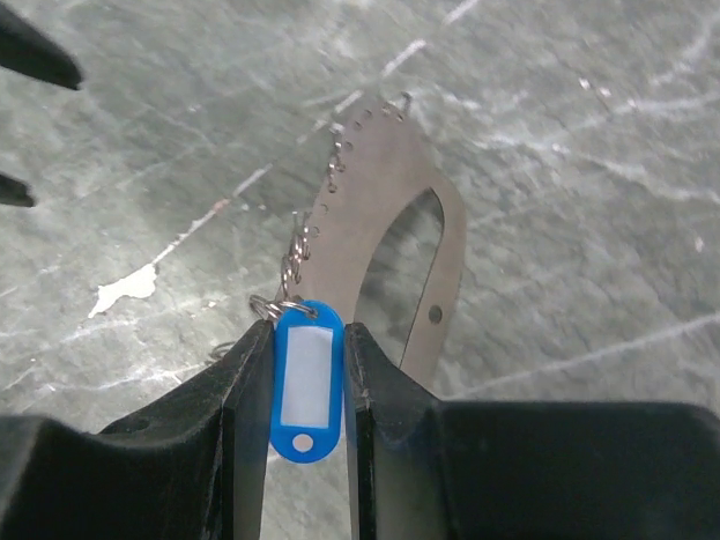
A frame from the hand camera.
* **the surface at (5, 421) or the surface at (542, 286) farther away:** the surface at (542, 286)
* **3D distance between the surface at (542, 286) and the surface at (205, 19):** 22 centimeters
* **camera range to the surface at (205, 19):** 26 centimeters
